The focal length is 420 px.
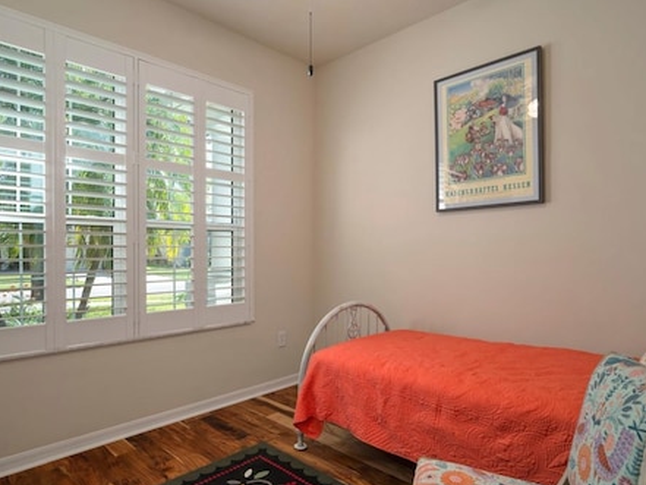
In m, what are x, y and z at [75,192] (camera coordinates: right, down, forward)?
(-1.49, -0.30, 2.40)

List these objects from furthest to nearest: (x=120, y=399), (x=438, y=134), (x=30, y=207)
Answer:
1. (x=438, y=134)
2. (x=120, y=399)
3. (x=30, y=207)

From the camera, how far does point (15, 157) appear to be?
2.19 meters

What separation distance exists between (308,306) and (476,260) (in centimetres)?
164

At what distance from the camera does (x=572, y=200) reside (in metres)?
2.62

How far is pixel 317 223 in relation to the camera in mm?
4008

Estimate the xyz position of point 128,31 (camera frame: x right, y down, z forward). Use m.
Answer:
(-1.30, -1.40, 2.71)

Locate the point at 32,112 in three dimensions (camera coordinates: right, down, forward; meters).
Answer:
(-1.65, -0.74, 2.26)

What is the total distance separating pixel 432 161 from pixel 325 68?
1.52 meters

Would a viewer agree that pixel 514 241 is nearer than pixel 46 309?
No

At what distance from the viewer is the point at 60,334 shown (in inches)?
92.0

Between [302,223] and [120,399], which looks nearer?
[120,399]

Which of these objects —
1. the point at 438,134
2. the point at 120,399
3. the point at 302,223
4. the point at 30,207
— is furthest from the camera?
the point at 302,223

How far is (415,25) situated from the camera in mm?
3318

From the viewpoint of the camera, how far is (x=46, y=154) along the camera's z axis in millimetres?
2291

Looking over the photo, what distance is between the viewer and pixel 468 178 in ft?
9.87

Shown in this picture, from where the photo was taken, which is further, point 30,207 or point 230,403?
point 230,403

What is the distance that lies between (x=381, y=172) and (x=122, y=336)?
2.33 metres

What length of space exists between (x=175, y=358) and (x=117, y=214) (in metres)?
1.10

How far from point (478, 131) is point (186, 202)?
210 cm

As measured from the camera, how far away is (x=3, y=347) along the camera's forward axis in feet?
6.96

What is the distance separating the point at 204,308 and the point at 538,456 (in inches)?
89.5

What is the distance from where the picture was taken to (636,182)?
2416 millimetres
